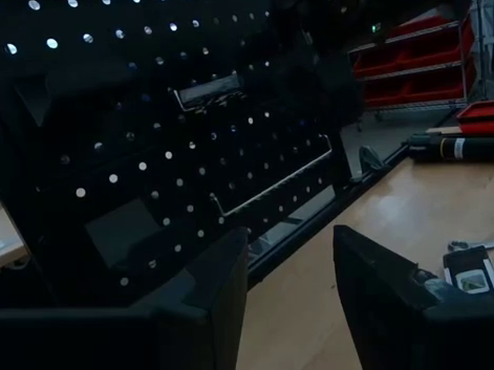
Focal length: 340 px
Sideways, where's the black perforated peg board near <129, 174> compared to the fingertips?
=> Left 14.4 cm.
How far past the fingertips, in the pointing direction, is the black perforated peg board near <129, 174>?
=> 22.2 cm.
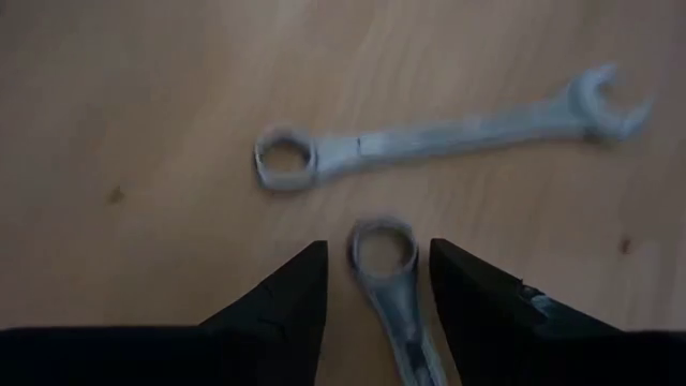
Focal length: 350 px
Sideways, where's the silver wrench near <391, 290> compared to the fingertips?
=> Right 0.5 cm.
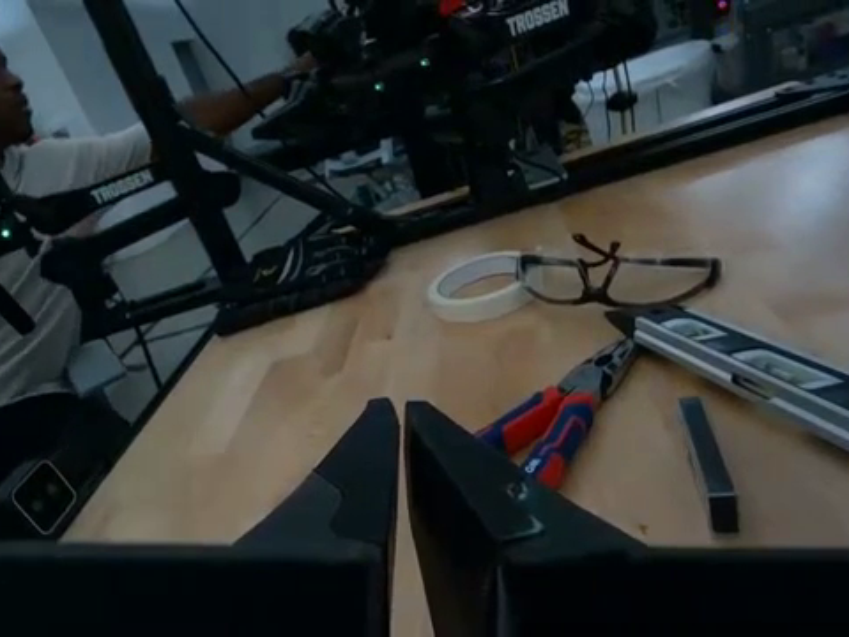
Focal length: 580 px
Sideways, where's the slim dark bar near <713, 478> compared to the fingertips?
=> Right 14.7 cm.
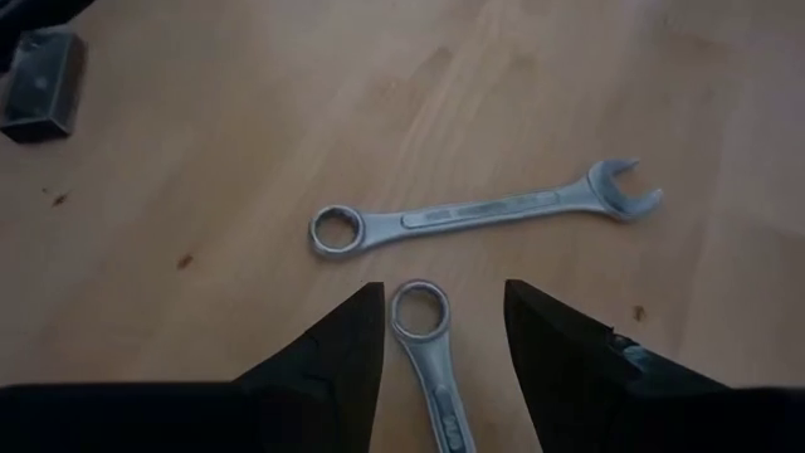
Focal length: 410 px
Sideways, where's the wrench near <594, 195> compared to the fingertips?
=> Right 6.7 cm.
